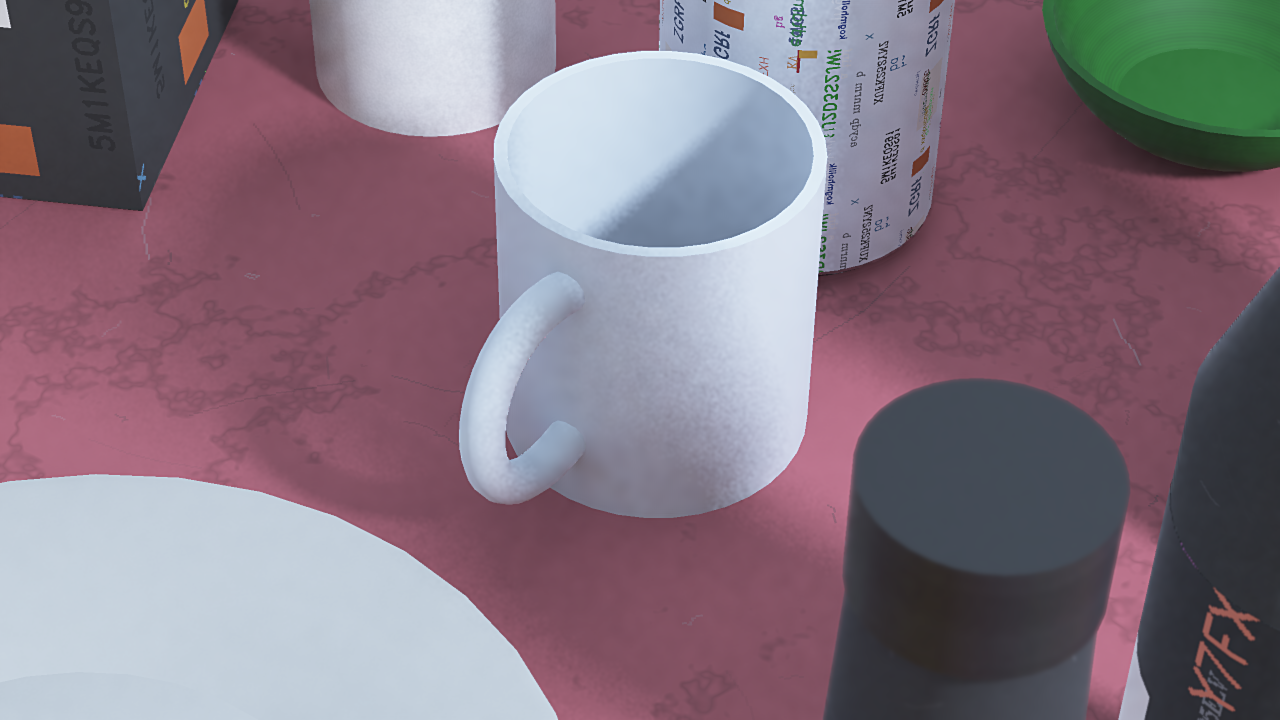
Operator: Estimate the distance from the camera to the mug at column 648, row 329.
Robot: 21.3 in
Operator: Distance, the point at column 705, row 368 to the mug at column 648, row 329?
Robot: 0.7 in
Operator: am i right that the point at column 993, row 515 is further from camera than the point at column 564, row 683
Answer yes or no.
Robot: no
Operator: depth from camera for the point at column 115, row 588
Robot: 21.7 in
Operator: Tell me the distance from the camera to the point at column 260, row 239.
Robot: 25.8 in
